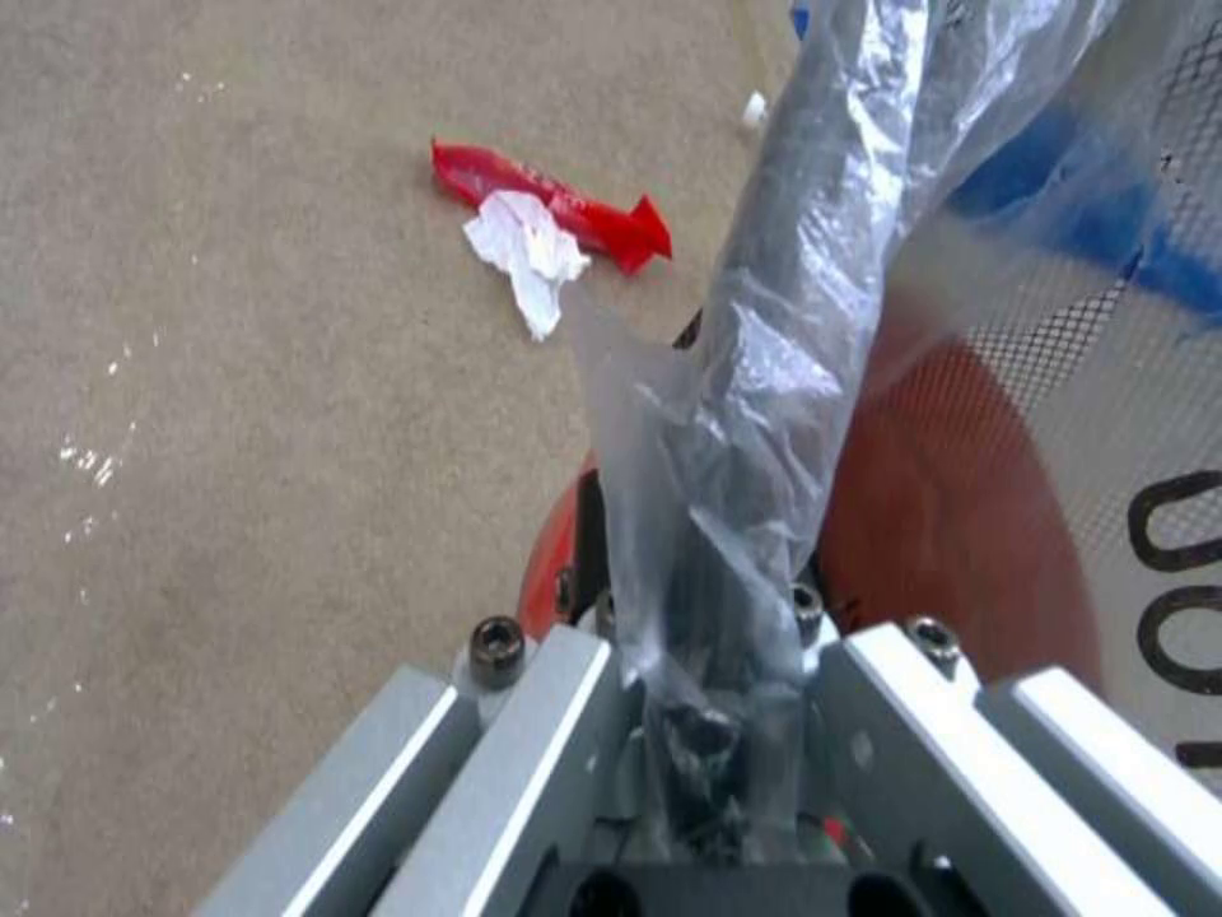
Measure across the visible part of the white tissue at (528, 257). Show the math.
Real span ≈ 6.6 cm
Edges: (506, 273), (566, 233)
Span in the image = sqrt((566 - 506)^2 + (273 - 233)^2) = 72 px
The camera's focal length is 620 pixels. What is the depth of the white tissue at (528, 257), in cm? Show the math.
Distance from the camera = focal length * real span / span in the image = 620 * 6.6 / 72 = 56.8 cm
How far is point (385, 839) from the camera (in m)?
0.068
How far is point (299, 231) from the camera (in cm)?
48.7
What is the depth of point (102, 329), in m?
0.400
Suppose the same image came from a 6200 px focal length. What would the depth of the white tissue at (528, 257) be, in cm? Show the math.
Distance from the camera = focal length * real span / span in the image = 6200 * 6.6 / 72 = 568.3 cm
